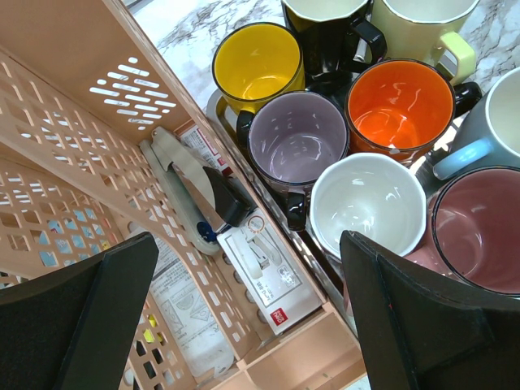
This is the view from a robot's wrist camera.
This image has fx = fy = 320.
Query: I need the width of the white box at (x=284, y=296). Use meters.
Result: Probably around 0.050 m.
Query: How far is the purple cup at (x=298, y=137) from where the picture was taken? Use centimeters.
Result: 35.3 cm or so.
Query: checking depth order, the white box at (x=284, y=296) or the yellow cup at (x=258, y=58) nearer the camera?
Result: Should be the white box.
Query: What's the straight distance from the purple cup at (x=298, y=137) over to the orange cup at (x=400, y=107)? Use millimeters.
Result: 109 mm
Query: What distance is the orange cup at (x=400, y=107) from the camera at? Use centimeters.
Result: Its depth is about 32.8 cm.
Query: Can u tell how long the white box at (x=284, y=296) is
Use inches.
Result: About 4.1 in, I think.
